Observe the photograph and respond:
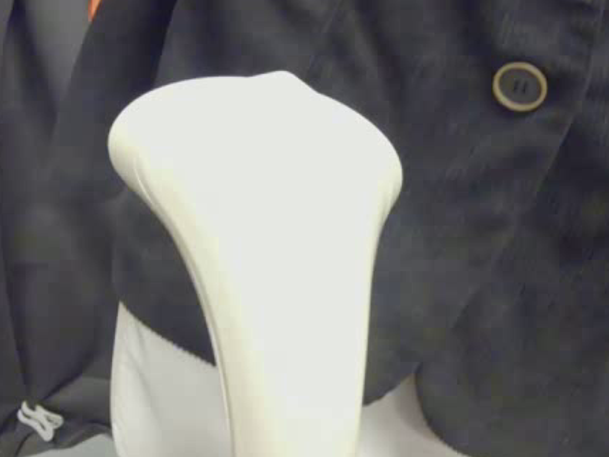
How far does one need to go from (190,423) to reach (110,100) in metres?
0.227

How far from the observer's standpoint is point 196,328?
22.8cm

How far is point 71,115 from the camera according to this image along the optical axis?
0.229m

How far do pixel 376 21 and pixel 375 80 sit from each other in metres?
0.031

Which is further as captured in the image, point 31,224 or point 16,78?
point 31,224

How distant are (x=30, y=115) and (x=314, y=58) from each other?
0.769 m

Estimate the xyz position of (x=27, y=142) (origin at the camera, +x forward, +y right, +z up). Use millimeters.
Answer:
(750, -524, 213)

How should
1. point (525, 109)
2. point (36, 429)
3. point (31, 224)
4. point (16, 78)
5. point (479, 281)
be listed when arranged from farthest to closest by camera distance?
point (36, 429) → point (31, 224) → point (16, 78) → point (479, 281) → point (525, 109)

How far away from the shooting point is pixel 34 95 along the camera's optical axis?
0.713m

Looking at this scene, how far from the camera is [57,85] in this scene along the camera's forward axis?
2.321 ft

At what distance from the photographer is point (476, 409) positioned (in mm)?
213

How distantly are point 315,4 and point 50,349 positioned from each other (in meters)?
1.123

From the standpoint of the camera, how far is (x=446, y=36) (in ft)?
0.571

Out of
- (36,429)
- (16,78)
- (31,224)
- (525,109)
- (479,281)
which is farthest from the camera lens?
(36,429)

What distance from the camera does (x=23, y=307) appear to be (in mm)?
898

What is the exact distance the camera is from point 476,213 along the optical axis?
184mm

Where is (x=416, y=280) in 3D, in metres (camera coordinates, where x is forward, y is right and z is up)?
(0.197, 0.049, -0.025)

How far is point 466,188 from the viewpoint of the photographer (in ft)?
0.603

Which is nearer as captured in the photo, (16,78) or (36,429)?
(16,78)

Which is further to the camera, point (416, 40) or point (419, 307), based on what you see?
point (419, 307)

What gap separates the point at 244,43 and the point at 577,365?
9.43 inches

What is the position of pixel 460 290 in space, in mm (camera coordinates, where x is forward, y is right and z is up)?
(195, 70, -30)

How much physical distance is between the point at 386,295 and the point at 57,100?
781 mm
